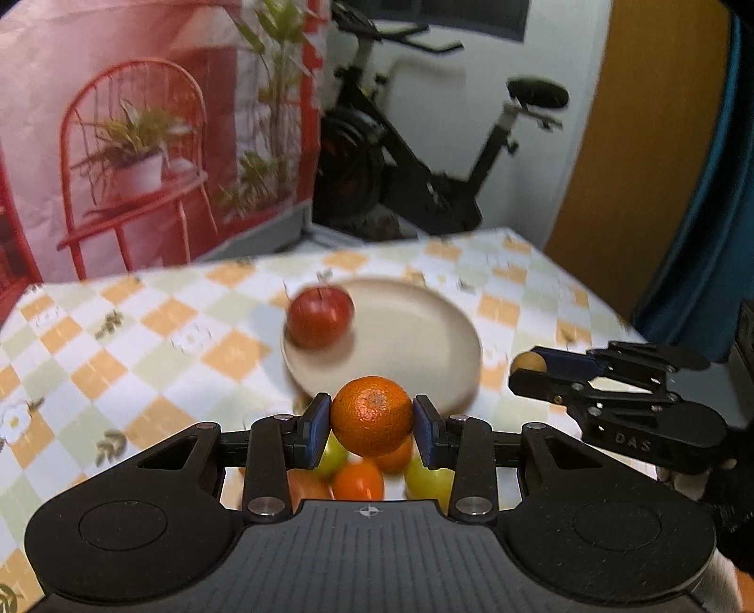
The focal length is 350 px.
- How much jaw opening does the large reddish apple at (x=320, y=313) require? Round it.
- about 0.06 m
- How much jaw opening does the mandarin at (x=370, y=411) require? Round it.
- about 0.03 m
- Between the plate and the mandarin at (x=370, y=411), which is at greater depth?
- the plate
